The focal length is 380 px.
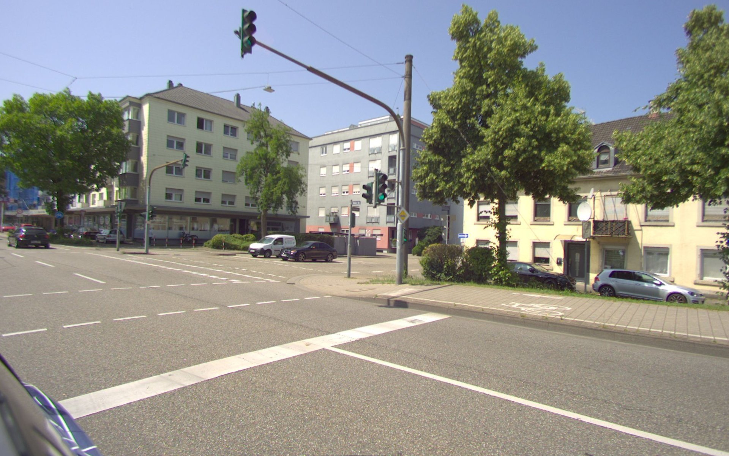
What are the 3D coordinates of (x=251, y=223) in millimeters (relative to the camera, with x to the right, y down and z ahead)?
(-14889, -399, 52778)

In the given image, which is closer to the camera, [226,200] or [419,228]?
[226,200]

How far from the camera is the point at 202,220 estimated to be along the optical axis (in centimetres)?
4986

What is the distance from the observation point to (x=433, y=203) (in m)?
17.2

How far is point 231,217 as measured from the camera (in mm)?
47719

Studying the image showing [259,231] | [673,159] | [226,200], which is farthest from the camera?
[259,231]

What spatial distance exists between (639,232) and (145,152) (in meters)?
43.8

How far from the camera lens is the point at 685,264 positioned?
64.0 feet

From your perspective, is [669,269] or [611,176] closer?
[669,269]

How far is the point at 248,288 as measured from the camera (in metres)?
11.3

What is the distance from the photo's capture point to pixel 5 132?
32.8m

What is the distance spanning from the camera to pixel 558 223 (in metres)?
24.1

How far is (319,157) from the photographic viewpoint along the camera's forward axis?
70.1 metres

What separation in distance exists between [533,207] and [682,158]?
14885 mm

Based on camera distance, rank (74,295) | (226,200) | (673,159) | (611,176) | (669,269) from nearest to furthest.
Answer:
(74,295), (673,159), (669,269), (611,176), (226,200)

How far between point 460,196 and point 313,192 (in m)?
56.8

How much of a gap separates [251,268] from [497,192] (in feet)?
43.3

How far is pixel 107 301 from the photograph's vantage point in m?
8.37

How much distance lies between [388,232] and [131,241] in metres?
34.4

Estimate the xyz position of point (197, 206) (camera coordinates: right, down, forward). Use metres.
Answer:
(-18.92, -2.34, 44.49)

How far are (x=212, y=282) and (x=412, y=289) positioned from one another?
656 cm

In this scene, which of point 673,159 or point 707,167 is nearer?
point 707,167

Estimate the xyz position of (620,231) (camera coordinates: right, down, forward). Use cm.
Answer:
(1436, 28, 2079)
